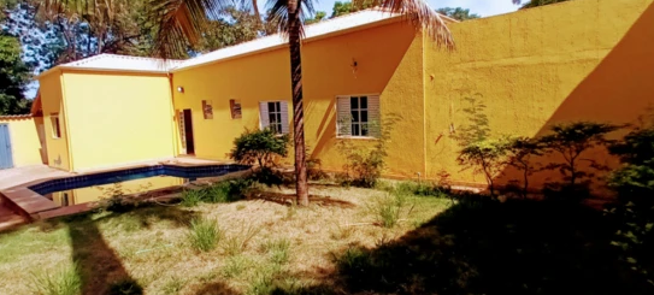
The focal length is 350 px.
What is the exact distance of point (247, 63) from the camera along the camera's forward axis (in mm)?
14530

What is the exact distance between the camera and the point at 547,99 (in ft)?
26.1

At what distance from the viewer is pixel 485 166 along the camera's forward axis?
25.3 feet

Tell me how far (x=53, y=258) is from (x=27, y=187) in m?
8.74

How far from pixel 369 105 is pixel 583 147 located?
5.70m

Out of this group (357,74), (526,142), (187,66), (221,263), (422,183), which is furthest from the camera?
(187,66)

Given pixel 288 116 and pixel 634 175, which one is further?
pixel 288 116

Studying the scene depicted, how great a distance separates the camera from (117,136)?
16.2 metres

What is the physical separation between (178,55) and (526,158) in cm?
795

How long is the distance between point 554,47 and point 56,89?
60.8 ft

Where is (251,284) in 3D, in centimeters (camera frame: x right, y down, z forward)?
(-92, 166, 427)

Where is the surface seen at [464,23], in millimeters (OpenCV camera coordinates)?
(3458, -3137, 9055)

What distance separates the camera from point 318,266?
4.76 metres

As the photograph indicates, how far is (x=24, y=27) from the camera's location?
25351mm

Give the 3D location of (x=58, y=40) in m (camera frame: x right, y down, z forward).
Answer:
(-22.07, -8.81, 28.18)

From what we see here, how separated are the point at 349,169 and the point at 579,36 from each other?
21.1 feet

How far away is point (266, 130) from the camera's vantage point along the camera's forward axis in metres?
10.4

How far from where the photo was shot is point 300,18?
285 inches

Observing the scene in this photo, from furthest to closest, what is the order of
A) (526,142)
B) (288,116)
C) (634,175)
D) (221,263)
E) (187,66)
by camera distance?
(187,66) → (288,116) → (526,142) → (221,263) → (634,175)

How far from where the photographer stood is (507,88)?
8.47 metres

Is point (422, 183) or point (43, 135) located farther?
point (43, 135)

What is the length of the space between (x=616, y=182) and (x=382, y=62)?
7773 millimetres
